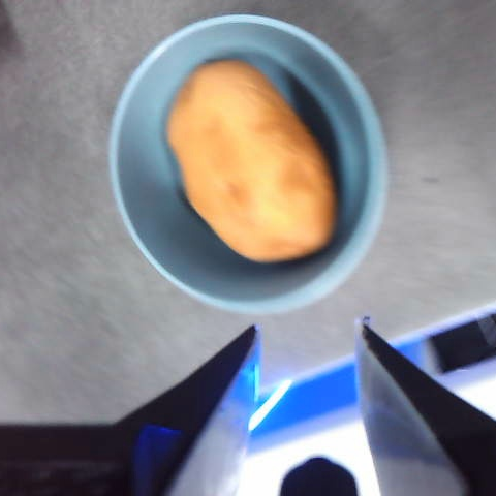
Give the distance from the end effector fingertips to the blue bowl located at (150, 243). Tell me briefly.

The blue bowl is 12.7 centimeters away.

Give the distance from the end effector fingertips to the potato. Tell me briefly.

The potato is 9.8 centimeters away.

